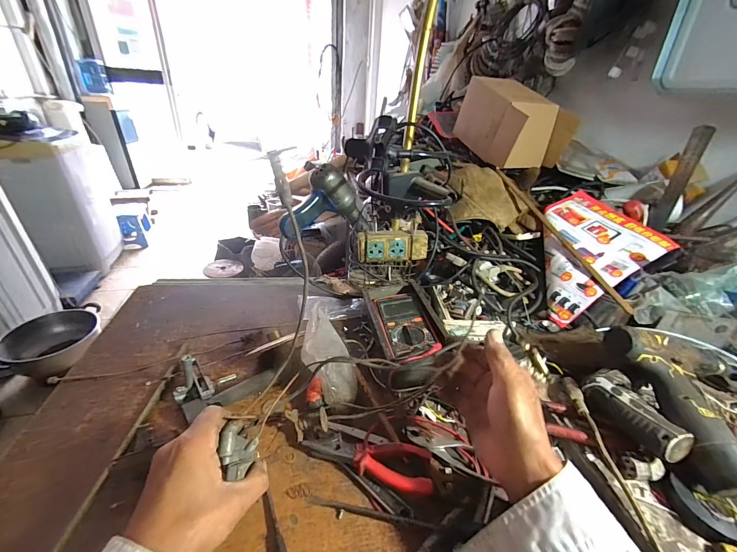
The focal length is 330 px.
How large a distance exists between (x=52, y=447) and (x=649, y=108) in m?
1.377

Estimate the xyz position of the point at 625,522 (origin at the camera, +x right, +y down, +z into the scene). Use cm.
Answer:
(27.3, 26.2, 34.6)

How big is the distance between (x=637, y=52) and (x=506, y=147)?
1.635ft

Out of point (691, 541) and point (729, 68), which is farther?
point (729, 68)

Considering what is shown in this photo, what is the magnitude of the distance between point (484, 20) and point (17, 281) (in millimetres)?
2267

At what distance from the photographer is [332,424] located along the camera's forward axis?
16.29 inches

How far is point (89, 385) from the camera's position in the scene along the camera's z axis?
42.5 cm

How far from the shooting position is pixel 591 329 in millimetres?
584

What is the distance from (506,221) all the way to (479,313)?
0.758 ft

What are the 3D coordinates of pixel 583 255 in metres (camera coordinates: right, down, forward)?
(0.405, -0.039, 0.612)

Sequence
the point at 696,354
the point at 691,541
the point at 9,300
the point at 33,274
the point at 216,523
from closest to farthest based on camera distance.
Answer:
the point at 216,523 → the point at 691,541 → the point at 696,354 → the point at 9,300 → the point at 33,274

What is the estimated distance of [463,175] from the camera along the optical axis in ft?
2.403

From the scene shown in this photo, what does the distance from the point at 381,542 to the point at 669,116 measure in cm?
114.3

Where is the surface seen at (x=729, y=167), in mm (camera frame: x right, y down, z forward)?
(819, -246, 739)

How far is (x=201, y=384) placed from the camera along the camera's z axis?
1.376ft

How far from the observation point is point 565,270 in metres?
0.602

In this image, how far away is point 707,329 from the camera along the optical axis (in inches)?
22.11

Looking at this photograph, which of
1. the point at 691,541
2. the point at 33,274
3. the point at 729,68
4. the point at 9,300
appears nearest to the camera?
the point at 691,541

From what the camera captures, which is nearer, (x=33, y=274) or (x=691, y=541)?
(x=691, y=541)

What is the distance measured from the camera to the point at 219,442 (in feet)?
0.992

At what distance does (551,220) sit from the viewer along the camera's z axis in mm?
677

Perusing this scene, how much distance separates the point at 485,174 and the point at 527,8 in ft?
2.707

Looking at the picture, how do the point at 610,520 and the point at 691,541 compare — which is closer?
the point at 610,520
